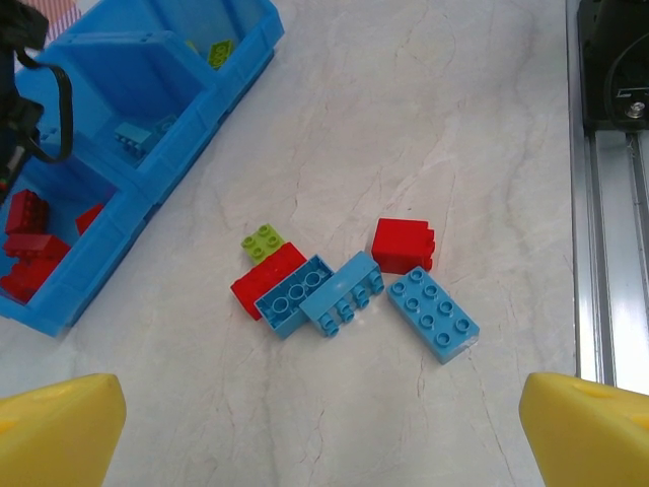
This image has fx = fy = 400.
**The light blue brick at (278, 304) is the destination. Which way should the blue lego at (438, 320) be pushed: left or right?**
left

**Is the straight-line separation between the red lego at (404, 242) and the gripper's fingertips more than 30 centimetres? Return a boolean.**
false

**In the image, to move the blue lego at (438, 320) to the red lego at (404, 242), is the direction down or up?**
up

**Assess: does a 9 centimetres forward motion of the gripper take the fingertips past the blue lego at (438, 320)? Return a boolean.**
false

